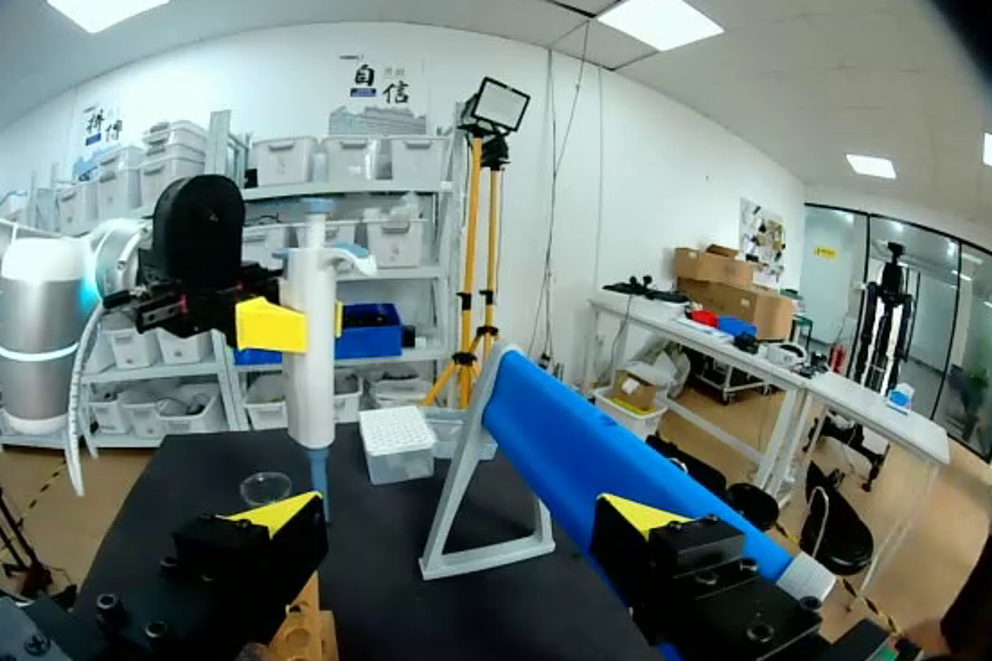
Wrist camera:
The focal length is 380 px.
To grasp the white tip box at column 398, row 444, the gripper must open about 109 mm.
The distance between the lens and the white tip box at column 398, row 444 is 550 mm.
Seen from the camera, the held pipette at column 308, row 351 lies at a depth of 191 mm.
